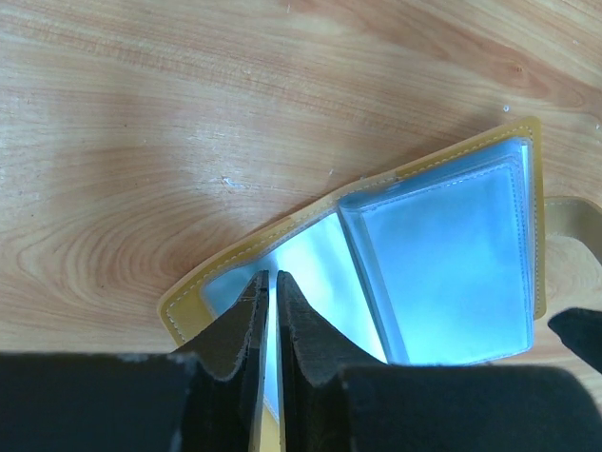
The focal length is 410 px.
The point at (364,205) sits 14.8 centimetres from the camera.
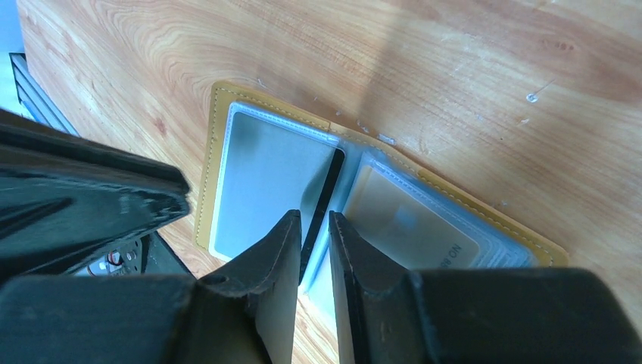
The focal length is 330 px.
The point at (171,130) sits 25.0 centimetres from the camera.
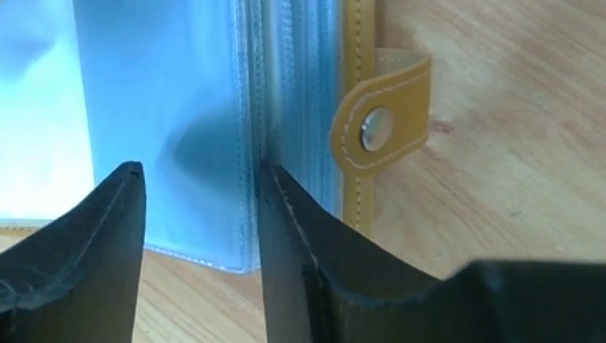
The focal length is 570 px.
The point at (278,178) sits 12.9 centimetres from the camera.
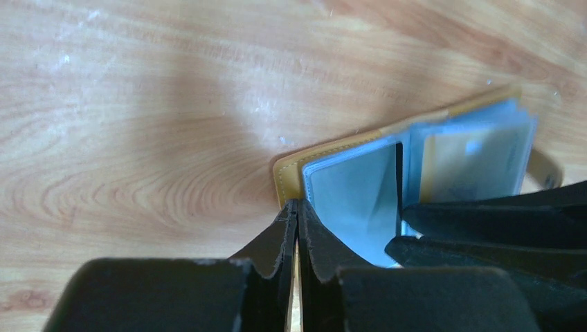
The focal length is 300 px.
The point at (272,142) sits 13.6 centimetres from the camera.
